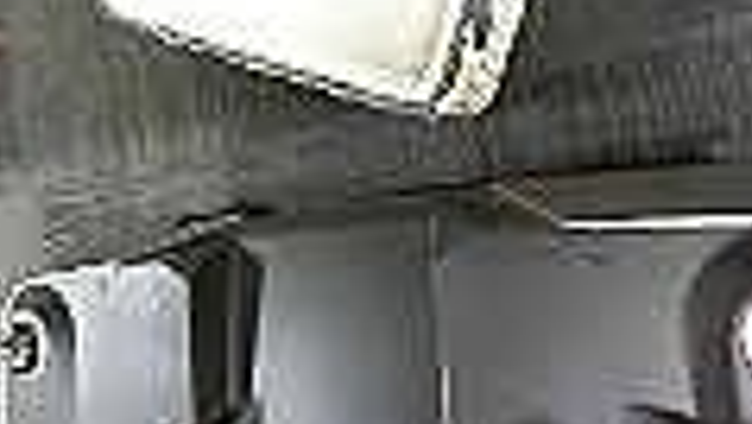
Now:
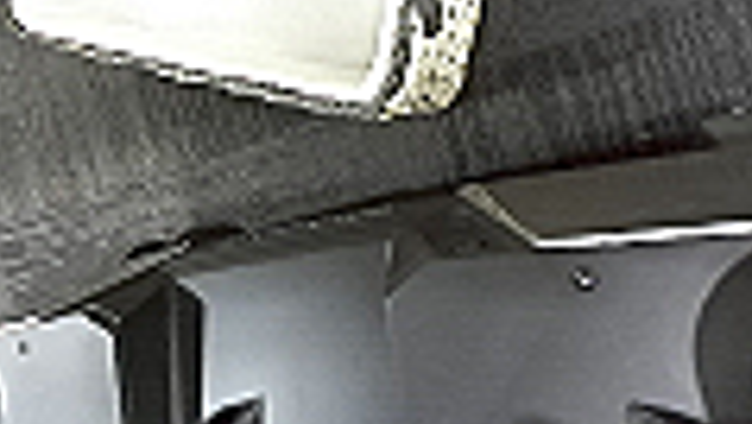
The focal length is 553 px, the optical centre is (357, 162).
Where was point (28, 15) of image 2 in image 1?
[115, 0]
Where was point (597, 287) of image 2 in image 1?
[610, 262]
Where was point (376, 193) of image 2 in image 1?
[406, 185]
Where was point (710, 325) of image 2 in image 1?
[696, 296]
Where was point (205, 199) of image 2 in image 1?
[245, 180]
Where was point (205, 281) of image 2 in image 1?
[268, 244]
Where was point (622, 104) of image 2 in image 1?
[636, 123]
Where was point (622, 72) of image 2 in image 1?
[639, 96]
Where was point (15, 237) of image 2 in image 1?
[60, 201]
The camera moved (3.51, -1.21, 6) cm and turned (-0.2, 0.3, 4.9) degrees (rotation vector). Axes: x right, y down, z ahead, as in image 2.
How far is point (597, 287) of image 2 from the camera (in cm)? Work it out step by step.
In image 1: (610, 262)
Lens distortion: small
Without the rotation = (610, 262) rotated by (0.2, -0.3, -4.9) degrees = (614, 238)
Disparity in y = 238 − 287 = -49 px
Pixels from centre = 238 − 162 = 76 px
Depth = (focal length × move down − pixels from centre × move ahead) / disparity = (553 × (-1.21) − 76 × 6) / (-49) = (-669.13 − 456) / (-49) = -1125.13 / (-49) = 23.0 cm
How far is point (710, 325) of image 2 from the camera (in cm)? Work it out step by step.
In image 1: (696, 296)
Lens distortion: small
Without the rotation = (696, 296) rotated by (0.2, -0.3, -4.9) degrees = (702, 264)
Disparity in y = 264 − 325 = -61 px
Pixels from centre = 264 − 162 = 102 px
Depth = (focal length × move down − pixels from centre × move ahead) / disparity = (553 × (-1.21) − 102 × 6) / (-61) = (-669.13 − 612) / (-61) = -1281.13 / (-61) = 21.0 cm
